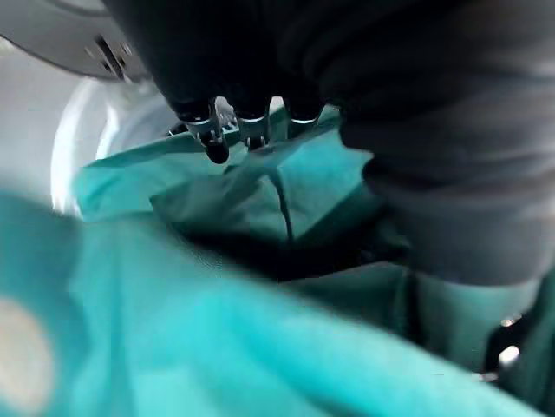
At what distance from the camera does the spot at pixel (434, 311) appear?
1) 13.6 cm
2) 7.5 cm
2
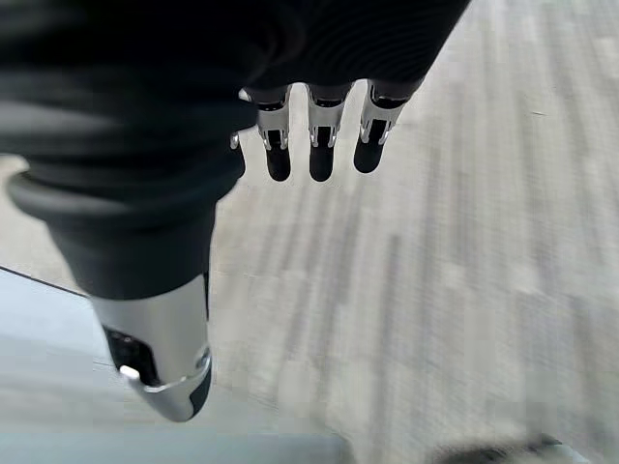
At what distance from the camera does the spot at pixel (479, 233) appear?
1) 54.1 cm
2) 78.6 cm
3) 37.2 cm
1
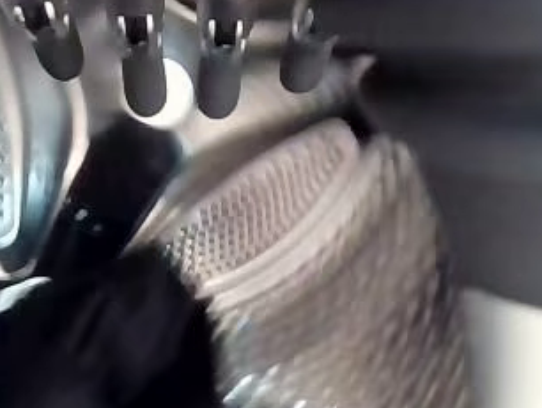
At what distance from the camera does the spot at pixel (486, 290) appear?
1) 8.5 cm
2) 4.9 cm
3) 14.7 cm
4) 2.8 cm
1
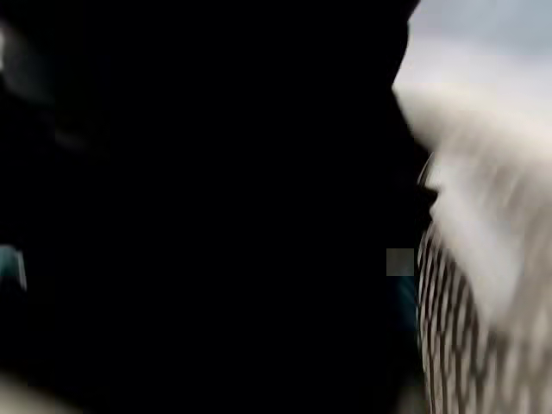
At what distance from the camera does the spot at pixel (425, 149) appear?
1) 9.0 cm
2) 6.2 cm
1
